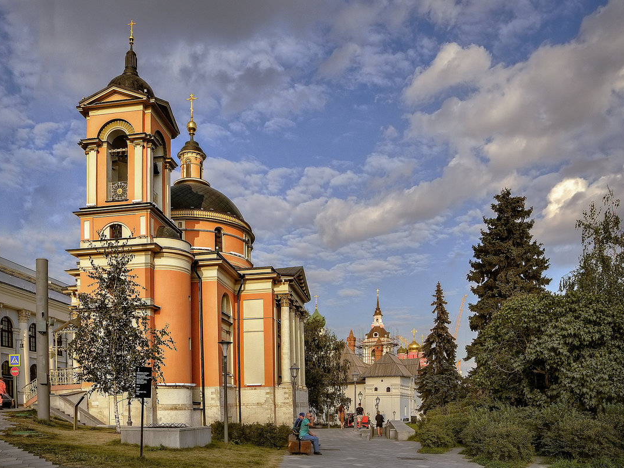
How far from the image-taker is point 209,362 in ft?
103

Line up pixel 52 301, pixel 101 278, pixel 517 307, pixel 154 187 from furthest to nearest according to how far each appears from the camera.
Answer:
pixel 52 301 > pixel 154 187 > pixel 517 307 > pixel 101 278

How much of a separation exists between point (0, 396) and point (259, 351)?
13.5 m

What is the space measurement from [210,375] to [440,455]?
45.3 ft

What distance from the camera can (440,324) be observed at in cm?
5288

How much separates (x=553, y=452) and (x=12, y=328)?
124ft

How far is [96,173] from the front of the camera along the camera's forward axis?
30569mm

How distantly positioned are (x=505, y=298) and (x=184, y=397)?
18.1 metres

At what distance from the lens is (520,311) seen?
2549 centimetres

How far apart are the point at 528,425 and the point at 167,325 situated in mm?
13681

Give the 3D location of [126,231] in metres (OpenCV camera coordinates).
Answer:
(-8.73, -0.11, 29.81)

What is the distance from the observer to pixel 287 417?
35790 millimetres

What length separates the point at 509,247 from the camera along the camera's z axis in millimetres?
35191

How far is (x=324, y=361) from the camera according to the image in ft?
190

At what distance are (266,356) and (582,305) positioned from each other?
59.6 ft

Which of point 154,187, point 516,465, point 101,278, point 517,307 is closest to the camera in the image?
point 516,465

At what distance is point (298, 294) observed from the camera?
4283 centimetres

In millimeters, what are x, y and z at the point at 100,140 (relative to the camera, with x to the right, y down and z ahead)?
(-10204, -4493, 30574)

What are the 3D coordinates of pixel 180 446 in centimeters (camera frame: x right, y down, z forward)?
(-393, 633, 1896)

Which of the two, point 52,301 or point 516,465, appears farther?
point 52,301

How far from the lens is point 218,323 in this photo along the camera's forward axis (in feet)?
105

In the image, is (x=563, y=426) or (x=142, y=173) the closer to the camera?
(x=563, y=426)

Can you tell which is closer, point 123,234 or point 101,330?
point 101,330
